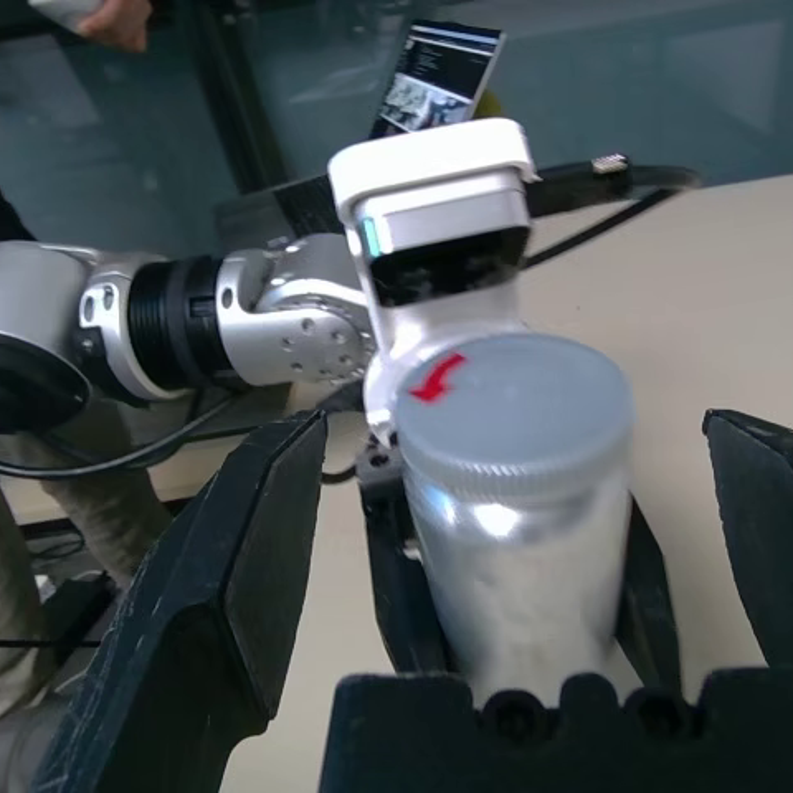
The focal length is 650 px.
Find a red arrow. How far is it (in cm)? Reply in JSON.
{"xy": [435, 387], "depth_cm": 14.0}
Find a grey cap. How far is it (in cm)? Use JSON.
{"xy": [524, 413], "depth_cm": 13.0}
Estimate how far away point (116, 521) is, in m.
1.030
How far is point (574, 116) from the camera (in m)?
1.236
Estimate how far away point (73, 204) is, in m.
1.290
